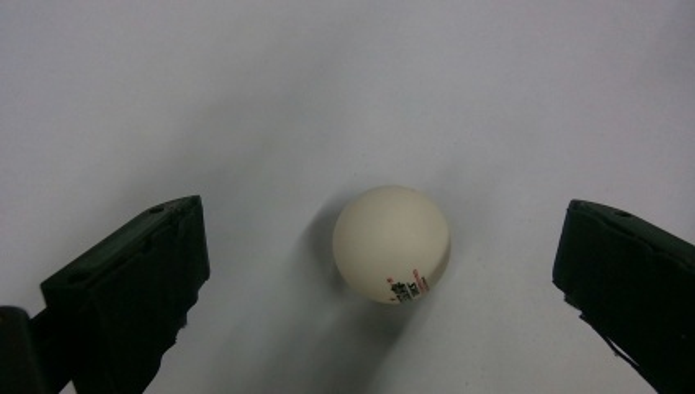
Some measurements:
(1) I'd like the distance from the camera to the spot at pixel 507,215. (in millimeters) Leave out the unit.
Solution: 151
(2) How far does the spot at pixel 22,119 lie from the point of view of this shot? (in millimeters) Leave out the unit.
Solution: 144
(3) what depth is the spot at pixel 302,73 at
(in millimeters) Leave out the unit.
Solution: 159
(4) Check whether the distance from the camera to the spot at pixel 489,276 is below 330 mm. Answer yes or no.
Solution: Yes.
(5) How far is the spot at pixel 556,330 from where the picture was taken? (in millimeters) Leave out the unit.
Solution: 140
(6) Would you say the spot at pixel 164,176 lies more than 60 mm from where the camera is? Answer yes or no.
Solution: Yes.
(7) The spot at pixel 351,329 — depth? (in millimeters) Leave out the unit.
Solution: 135
